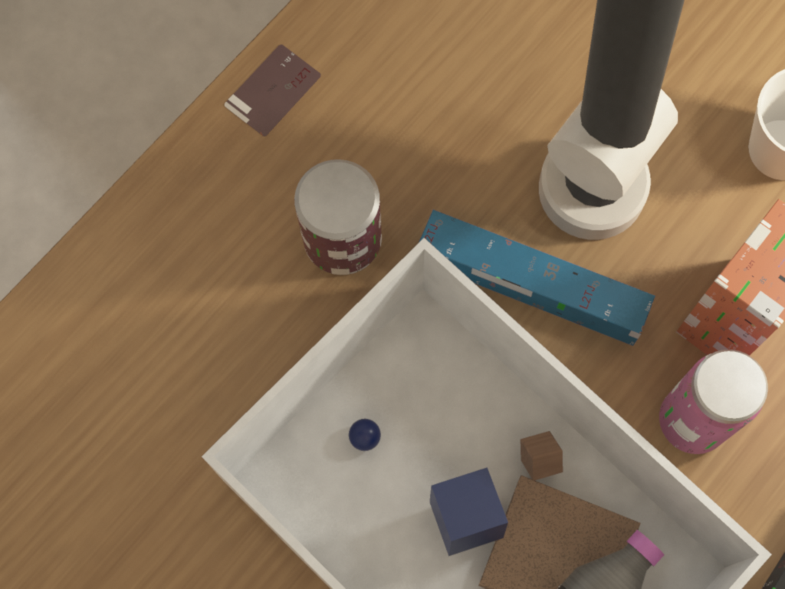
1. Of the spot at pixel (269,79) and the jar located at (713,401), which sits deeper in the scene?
Probably the spot at pixel (269,79).
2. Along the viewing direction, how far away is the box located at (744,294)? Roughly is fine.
42 inches, roughly.
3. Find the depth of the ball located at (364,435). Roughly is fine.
Roughly 46 inches.
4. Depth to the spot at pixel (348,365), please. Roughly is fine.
47 inches, roughly.
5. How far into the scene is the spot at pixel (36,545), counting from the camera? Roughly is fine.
Close to 46 inches.
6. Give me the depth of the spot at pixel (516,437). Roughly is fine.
Close to 47 inches.
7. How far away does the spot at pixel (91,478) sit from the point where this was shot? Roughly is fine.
47 inches or so.
